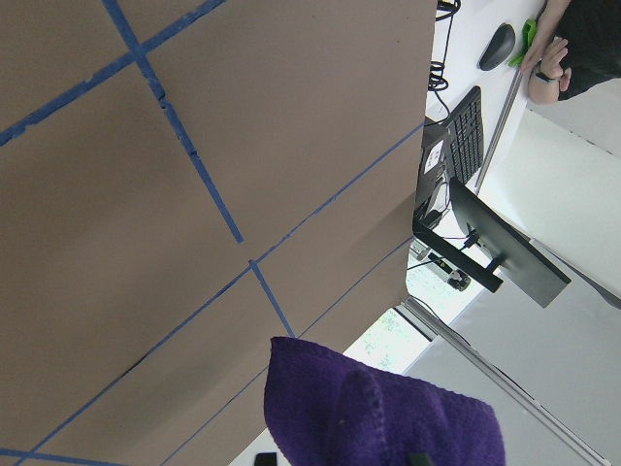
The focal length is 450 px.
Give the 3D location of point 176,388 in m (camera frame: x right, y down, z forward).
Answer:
(-0.236, 0.268, 0.790)

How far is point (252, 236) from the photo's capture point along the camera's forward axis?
2.164ft

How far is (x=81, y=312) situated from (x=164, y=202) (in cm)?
15.9

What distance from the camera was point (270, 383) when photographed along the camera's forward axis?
0.24 meters

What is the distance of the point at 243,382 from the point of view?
3.282ft

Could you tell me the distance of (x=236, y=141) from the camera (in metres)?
0.51

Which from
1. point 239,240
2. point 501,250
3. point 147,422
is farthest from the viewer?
point 501,250

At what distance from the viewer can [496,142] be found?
1406 millimetres

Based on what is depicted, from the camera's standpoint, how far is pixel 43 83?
335 mm

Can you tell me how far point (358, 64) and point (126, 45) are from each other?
312 millimetres

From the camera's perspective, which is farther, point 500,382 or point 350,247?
point 500,382

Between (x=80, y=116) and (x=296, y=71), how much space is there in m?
0.24

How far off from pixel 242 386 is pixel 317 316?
233 millimetres

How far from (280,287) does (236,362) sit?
196 millimetres

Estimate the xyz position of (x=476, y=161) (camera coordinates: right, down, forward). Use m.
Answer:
(0.522, -0.233, 1.422)

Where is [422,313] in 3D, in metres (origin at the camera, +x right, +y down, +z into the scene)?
(0.361, 0.251, 1.463)

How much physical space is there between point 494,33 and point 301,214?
0.66m

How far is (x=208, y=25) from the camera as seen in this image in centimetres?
40.0

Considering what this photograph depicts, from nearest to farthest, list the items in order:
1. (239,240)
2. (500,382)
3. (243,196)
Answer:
(243,196), (239,240), (500,382)

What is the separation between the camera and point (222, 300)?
28.12 inches

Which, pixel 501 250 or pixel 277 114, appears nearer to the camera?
pixel 277 114

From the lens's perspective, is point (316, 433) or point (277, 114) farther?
point (277, 114)

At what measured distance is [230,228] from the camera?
0.61 metres
